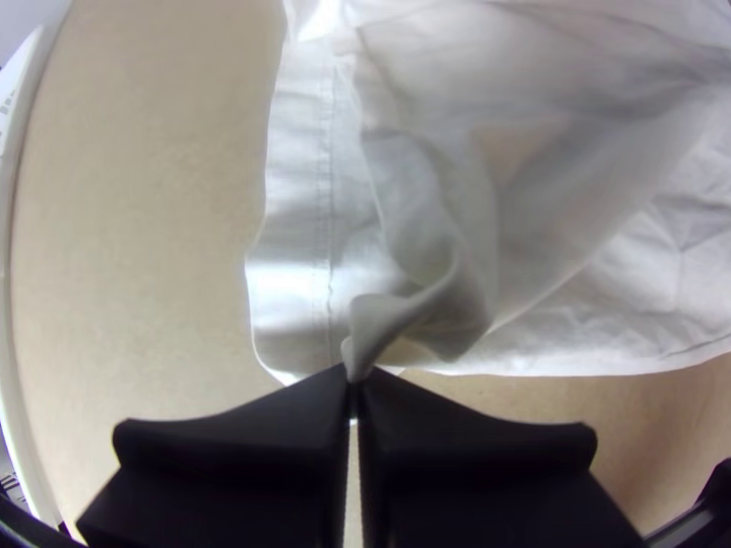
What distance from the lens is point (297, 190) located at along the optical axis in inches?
5.45

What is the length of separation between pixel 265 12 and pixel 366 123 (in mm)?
111

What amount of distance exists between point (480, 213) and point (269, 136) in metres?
0.10

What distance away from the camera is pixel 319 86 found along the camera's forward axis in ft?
0.47

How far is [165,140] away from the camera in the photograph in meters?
0.15

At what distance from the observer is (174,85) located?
0.514 feet

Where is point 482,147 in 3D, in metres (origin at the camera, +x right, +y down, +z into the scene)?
(0.047, -0.051, 0.129)

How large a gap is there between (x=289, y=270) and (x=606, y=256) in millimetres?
131

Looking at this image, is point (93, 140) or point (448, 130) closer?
point (448, 130)

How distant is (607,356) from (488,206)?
81mm

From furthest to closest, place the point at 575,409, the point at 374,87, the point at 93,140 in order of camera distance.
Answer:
the point at 93,140
the point at 374,87
the point at 575,409

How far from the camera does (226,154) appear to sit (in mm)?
146

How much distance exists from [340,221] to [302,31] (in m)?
0.11

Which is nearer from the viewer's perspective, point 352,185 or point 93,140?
point 352,185

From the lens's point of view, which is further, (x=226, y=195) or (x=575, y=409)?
(x=226, y=195)

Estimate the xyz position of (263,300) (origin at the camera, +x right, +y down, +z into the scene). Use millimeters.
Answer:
(-41, 11, 135)

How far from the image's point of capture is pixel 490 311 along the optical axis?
0.401ft

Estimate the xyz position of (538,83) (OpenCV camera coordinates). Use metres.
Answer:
(0.081, -0.088, 0.130)

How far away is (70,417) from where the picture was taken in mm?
139

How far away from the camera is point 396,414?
0.06 m

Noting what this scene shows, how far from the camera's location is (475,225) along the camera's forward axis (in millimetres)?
125

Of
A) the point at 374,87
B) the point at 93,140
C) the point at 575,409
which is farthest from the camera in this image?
the point at 93,140

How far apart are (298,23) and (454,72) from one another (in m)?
0.09
